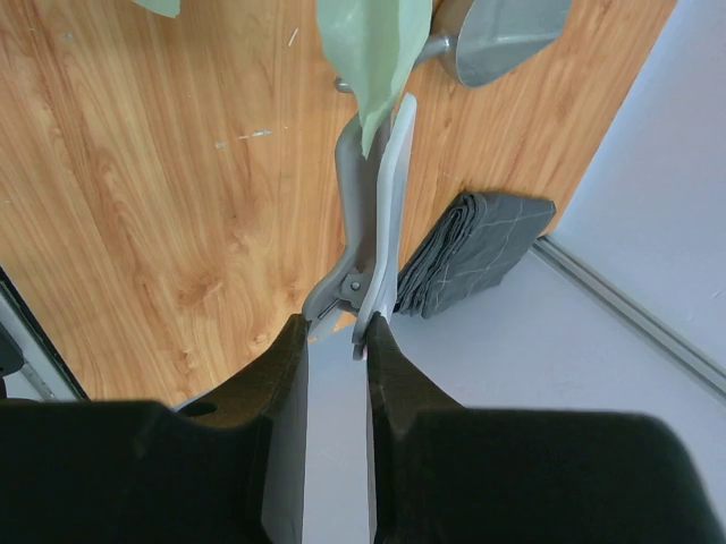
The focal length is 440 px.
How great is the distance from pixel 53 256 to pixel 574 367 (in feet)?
2.075

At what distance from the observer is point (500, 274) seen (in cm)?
70.1

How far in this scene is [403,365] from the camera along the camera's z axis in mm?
99

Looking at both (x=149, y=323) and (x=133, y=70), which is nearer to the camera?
(x=133, y=70)

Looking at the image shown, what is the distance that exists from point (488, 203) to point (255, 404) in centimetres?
49.1

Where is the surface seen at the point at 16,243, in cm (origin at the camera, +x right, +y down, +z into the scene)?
(-21.0, -1.6, 26.7)

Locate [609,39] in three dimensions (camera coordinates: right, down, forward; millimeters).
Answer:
(276, -254, 481)

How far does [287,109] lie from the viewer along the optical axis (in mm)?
313

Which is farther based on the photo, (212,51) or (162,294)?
(162,294)

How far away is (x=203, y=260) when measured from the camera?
1.182 ft

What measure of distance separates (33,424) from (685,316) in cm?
79.4

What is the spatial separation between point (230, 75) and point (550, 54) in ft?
1.097

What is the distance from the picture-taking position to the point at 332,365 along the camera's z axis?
0.557 m

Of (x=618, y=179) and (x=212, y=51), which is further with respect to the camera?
(x=618, y=179)

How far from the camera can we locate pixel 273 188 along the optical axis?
0.354m

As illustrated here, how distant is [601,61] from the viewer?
0.503 metres

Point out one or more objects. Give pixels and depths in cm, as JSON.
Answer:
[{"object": "grey clip", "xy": [372, 215], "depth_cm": 12.9}]

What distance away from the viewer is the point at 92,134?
0.824ft
